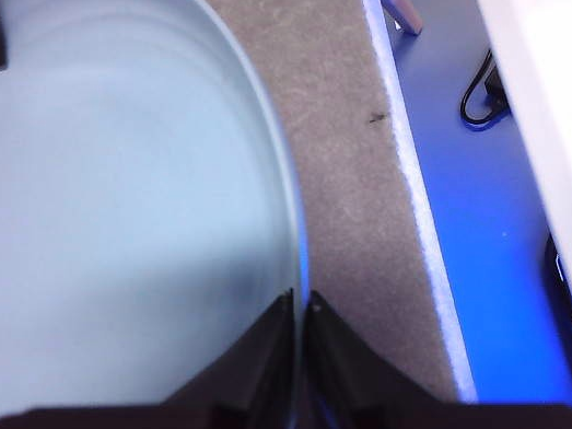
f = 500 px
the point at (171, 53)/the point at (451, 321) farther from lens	the point at (451, 321)
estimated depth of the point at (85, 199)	18.1 cm
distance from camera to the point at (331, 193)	25.5 cm
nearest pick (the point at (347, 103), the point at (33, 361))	the point at (33, 361)
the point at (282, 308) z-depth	11.9 cm
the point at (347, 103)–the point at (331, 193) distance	4.9 cm
